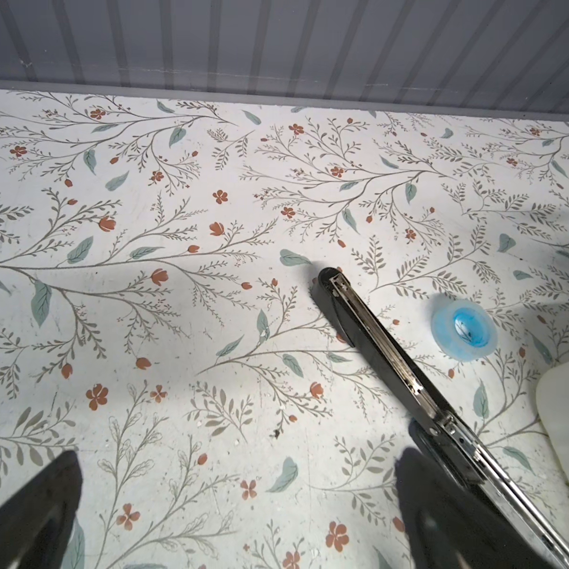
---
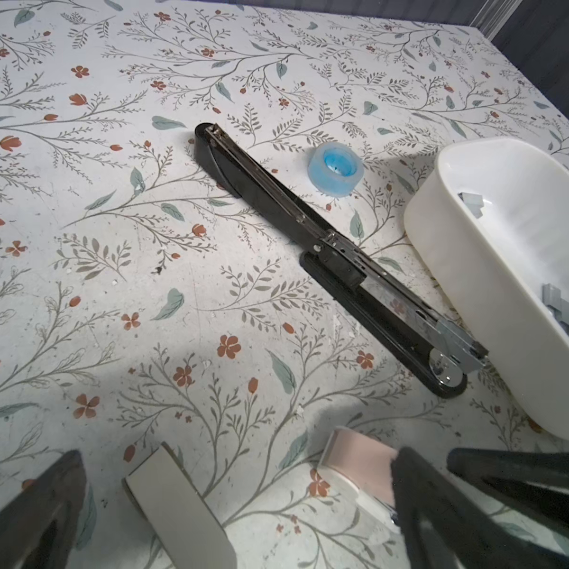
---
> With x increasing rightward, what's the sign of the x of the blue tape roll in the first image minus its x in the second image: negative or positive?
positive
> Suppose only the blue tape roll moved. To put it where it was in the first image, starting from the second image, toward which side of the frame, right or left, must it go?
right
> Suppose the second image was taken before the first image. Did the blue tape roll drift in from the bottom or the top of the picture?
the top
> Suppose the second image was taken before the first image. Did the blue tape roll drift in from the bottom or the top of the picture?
the top
